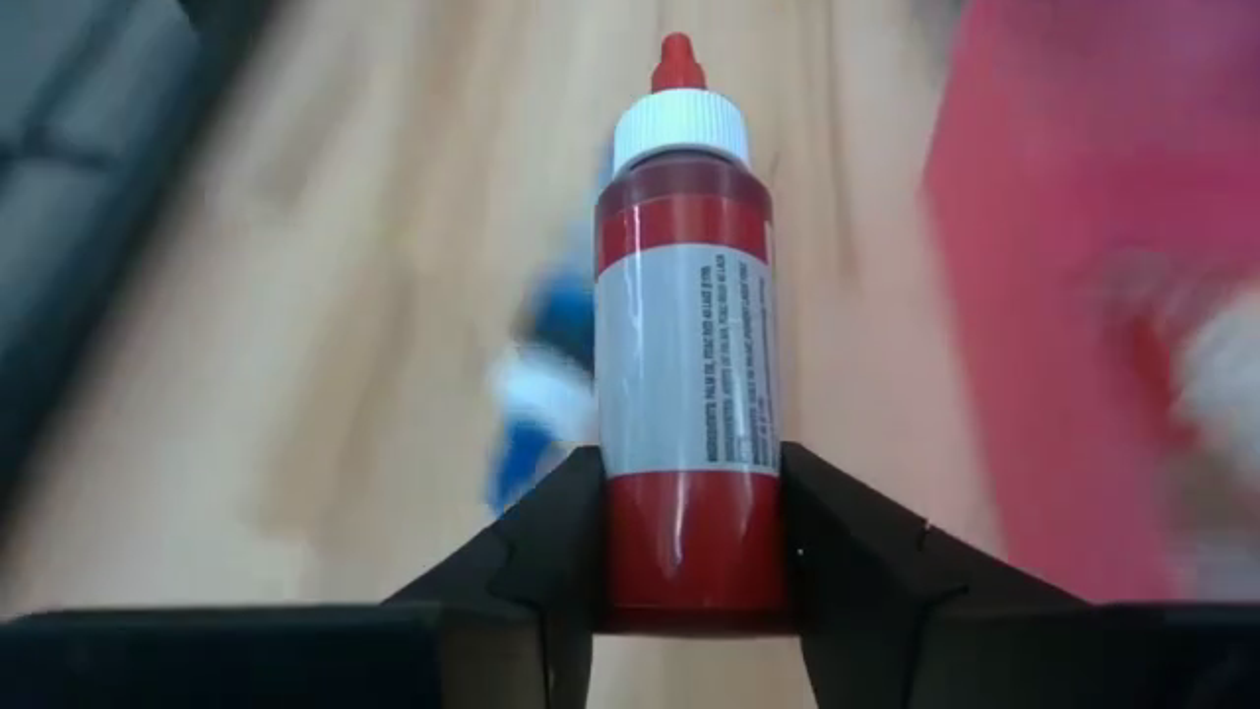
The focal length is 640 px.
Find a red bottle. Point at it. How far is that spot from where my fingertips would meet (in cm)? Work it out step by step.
Where the fingertips would meet: at (693, 472), depth ≈ 11.0 cm
Red bottle: at (684, 288), depth ≈ 10.3 cm
Forward = object depth − fingertip depth = 10.3 − 11.0 = -0.7 cm
Right of the fingertips ≈ -0.2 cm
Down from the fingertips ≈ -3.1 cm
Straight-line distance = √(forward² + right² + down²) = √((-0.7)² + (-0.2)² + (-3.1)²) = 3.2 cm
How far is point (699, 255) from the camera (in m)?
0.10
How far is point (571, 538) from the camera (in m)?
0.07
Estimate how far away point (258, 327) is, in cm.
20.6
